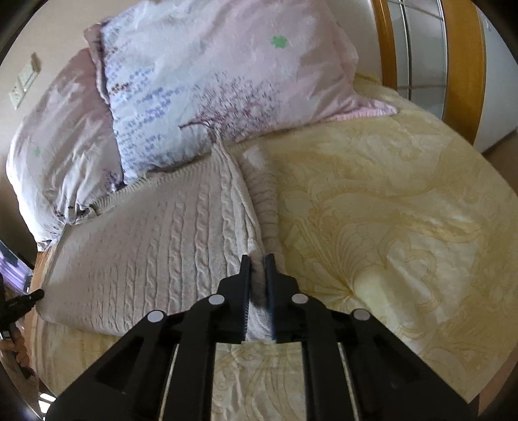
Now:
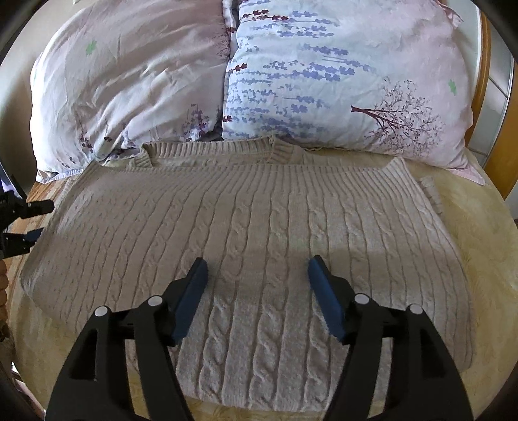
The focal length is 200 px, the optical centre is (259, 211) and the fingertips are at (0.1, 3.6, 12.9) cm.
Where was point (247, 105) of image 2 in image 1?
[126, 159]
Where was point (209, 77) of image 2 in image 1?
[108, 146]
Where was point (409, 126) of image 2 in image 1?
[233, 111]
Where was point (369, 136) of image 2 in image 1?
[205, 138]
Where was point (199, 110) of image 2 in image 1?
[109, 171]
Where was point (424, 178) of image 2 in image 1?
[249, 150]
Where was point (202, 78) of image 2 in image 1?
[104, 149]
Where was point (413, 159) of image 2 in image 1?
[265, 133]
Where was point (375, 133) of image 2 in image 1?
[208, 134]
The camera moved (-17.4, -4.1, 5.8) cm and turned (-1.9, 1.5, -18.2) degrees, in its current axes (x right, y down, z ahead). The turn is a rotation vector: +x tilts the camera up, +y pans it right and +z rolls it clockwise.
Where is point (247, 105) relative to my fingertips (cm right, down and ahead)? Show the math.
Same point in image 1: (126, 159)
Lens distortion: too large to triangulate
Depth by eye ≈ 20.3 cm
Right of the camera ≈ -1.3 cm
Down from the camera ≈ -11.9 cm
From the fingertips = (right, down, depth) - fingertips = (-1.3, -11.9, 20.3) - (0.1, 3.6, 12.9) = (-1.4, -15.5, 7.4) cm
Would closing now pinch that exact spot? no
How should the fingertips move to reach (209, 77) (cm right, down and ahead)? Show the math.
Same point in image 1: (108, 146)
Lens distortion: too large to triangulate
Depth by eye ≈ 21.4 cm
Right of the camera ≈ -6.6 cm
Down from the camera ≈ -17.6 cm
From the fingertips = (right, down, depth) - fingertips = (-6.6, -17.6, 21.4) - (0.1, 3.6, 12.9) = (-6.7, -21.2, 8.5) cm
Would closing now pinch that exact spot? no
